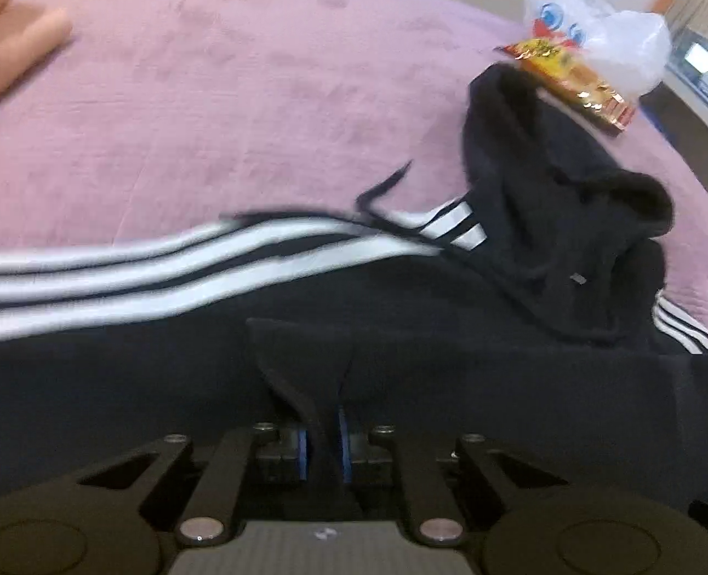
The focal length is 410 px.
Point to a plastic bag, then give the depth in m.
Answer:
(594, 36), 0.691 m

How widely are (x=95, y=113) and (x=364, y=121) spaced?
0.226 m

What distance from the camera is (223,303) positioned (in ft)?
0.590

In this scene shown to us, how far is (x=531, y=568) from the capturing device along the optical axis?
0.150ft

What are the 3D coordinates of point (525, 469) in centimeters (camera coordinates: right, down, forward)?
(4.0, 4.1, 8.2)

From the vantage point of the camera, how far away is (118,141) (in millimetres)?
244

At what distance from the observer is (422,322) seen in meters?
0.207

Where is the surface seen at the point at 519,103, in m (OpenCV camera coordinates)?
(0.144, -0.158, 0.305)

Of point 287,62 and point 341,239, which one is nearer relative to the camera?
point 341,239

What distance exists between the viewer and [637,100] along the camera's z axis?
26.04 inches

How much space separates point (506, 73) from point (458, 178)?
0.104 m

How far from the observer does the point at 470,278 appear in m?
0.229

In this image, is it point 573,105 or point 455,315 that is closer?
point 455,315

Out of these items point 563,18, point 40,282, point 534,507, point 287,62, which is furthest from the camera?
point 563,18

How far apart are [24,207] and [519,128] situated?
0.362 meters

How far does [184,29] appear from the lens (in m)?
0.386

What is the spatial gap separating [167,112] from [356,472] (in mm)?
297

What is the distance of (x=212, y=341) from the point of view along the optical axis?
0.519 feet
